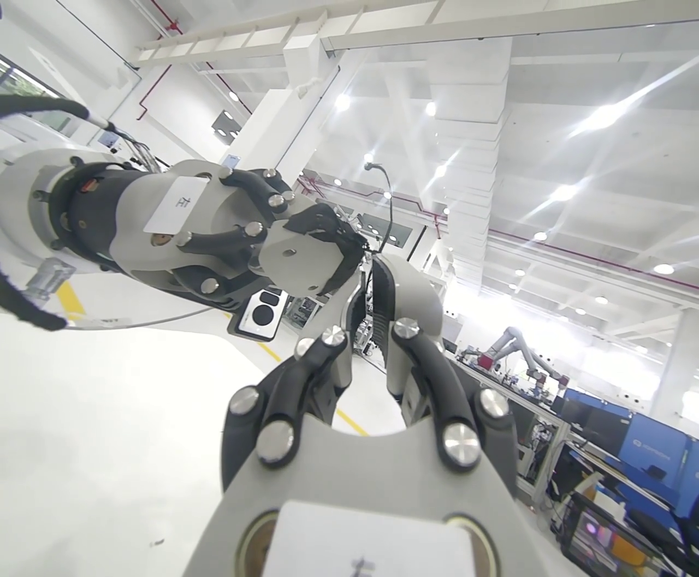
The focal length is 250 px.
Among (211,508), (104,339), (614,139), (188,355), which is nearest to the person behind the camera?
(211,508)

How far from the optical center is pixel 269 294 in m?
0.23

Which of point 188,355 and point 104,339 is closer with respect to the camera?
point 104,339

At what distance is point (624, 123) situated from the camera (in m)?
3.36

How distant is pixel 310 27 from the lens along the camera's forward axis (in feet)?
13.61

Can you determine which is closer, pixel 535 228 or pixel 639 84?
pixel 639 84

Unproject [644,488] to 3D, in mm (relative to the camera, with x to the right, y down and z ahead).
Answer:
(2409, 1917, 2109)

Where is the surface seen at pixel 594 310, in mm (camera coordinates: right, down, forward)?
(5733, 1026, 6220)

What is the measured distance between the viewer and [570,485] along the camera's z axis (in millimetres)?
2370

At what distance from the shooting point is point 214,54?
5068 mm

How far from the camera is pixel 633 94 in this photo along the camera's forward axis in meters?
3.10

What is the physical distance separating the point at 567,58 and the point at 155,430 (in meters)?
5.03

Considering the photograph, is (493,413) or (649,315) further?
(649,315)

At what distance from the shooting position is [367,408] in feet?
8.59

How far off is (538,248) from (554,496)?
503.2cm

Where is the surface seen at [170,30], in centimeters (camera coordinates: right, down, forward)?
(-488.8, -582.7, 591.3)

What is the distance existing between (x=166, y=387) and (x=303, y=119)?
5066 millimetres

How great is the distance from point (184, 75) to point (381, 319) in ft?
30.49

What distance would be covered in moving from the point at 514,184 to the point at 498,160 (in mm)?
631

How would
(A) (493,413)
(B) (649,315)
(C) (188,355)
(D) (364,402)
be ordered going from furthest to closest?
(B) (649,315)
(D) (364,402)
(C) (188,355)
(A) (493,413)

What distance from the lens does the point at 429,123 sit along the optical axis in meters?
4.69

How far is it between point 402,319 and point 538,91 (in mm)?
5079

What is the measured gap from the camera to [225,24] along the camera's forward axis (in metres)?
5.13
